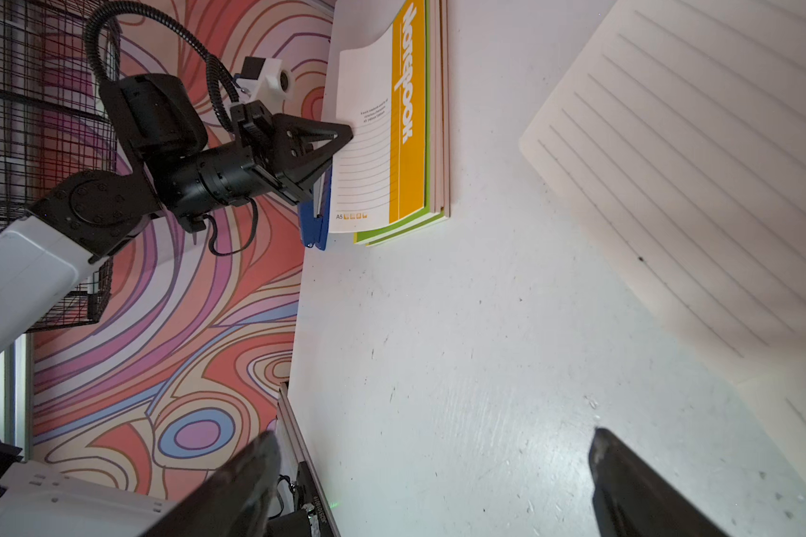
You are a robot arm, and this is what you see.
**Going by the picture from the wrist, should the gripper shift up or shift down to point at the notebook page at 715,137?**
up

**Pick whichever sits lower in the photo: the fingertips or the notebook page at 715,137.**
the fingertips

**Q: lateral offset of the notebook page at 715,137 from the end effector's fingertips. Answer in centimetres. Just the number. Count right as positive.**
11.6

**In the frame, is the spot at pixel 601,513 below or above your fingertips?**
below

